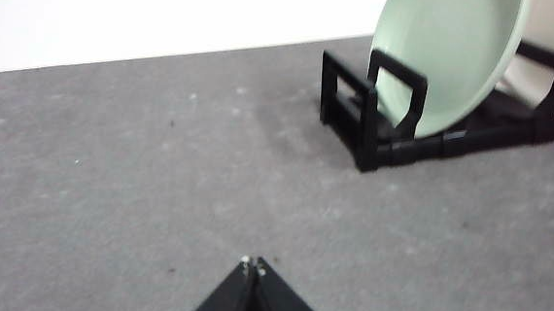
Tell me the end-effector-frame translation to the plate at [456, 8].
7.8 inches right / 3.2 inches up / 13.7 inches forward
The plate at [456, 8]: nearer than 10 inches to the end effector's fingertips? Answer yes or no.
no
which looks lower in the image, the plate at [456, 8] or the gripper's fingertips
the gripper's fingertips
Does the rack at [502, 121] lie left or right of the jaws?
right
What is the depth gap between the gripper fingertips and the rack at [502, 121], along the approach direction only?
12.9 inches
